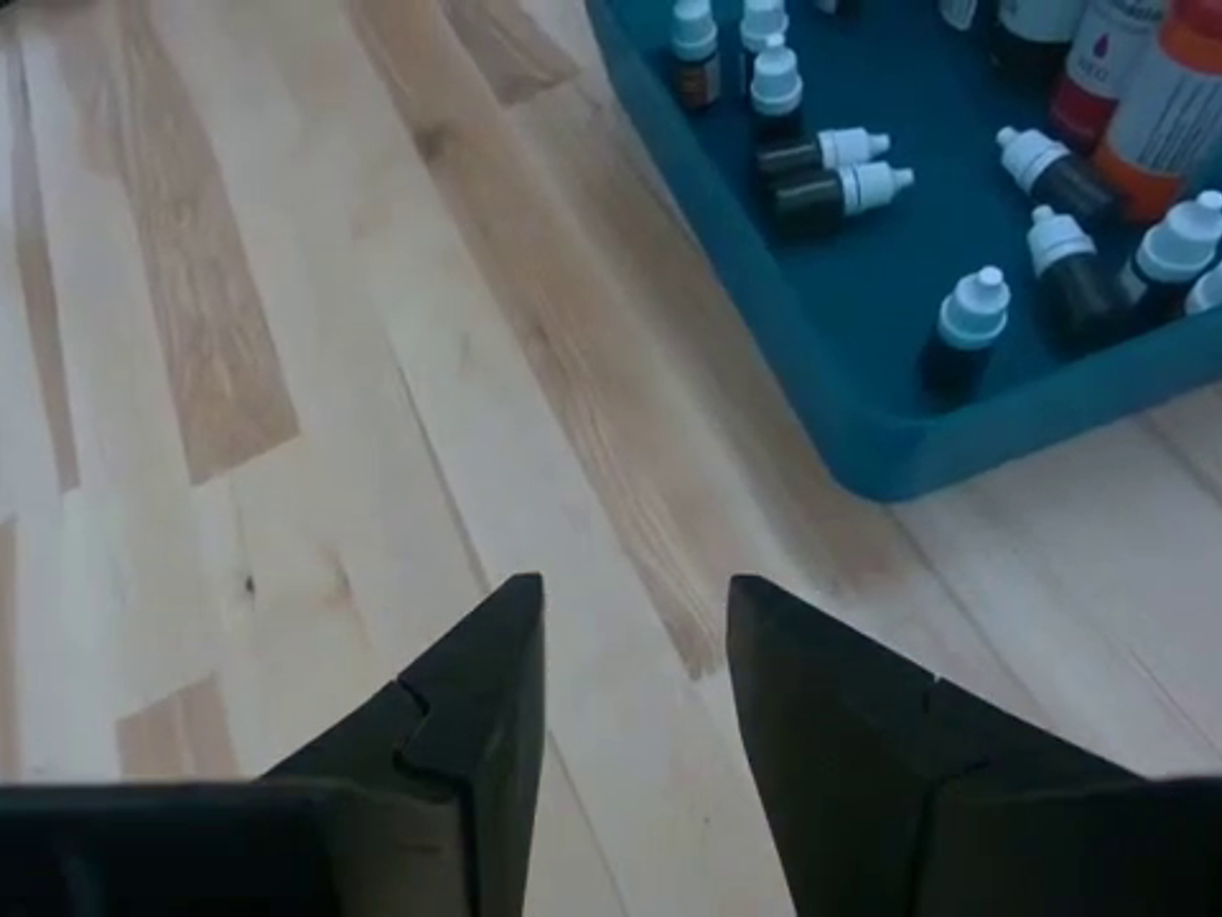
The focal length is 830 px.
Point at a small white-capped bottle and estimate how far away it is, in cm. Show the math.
Pixel: (1174, 255)
Opposite edges: (1147, 232), (1201, 274)
Apparent span = √((1201 − 1147)² + (274 − 232)²) = 68 px
Actual span ≈ 1.9 cm
Distance = focal length × actual span ÷ apparent span = 830 × 1.9 ÷ 68 = 23.2 cm
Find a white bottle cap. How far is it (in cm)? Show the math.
Pixel: (976, 304)
Opposite edges: (947, 341), (1004, 283)
Apparent span = √((1004 − 947)² + (341 − 283)²) = 81 px
Actual span ≈ 2.2 cm
Distance = focal length × actual span ÷ apparent span = 830 × 2.2 ÷ 81 = 22.5 cm
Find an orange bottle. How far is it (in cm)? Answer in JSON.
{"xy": [1207, 72], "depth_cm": 23.0}
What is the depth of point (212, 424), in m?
0.323
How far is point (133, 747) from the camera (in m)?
0.269
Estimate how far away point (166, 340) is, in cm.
34.9
